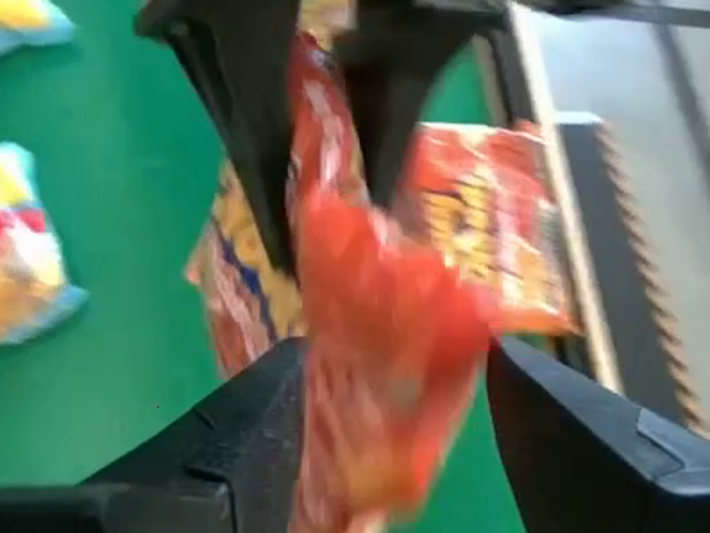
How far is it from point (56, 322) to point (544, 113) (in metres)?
0.354

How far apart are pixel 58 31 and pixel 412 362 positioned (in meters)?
0.369

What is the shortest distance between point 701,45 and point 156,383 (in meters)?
1.905

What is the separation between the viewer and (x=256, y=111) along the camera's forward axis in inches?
5.55

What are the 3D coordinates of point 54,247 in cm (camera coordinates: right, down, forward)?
(-16.5, -1.0, 31.8)

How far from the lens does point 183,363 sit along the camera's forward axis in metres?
0.327

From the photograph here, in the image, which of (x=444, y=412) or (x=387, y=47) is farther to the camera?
(x=387, y=47)

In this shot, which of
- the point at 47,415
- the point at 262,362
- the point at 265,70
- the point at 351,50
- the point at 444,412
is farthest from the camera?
the point at 47,415

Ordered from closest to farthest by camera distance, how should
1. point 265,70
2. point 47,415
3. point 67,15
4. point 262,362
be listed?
point 262,362 → point 265,70 → point 47,415 → point 67,15

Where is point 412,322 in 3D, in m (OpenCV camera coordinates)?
(0.011, 0.011, 0.112)

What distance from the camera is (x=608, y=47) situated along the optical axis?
1.604 meters

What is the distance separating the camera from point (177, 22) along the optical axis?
0.446ft

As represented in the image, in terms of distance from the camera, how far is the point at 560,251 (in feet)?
1.256

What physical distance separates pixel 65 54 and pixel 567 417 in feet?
1.340

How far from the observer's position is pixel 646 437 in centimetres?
6.7

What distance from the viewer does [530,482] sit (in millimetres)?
89

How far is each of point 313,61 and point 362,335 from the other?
0.084 meters

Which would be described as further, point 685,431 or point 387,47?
point 387,47

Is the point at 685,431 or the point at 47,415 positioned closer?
the point at 685,431

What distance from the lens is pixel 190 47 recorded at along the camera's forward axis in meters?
0.154

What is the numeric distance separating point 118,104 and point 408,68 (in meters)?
0.282

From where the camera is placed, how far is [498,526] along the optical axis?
0.331 metres

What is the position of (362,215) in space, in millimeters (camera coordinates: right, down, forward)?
(2, -11, 129)
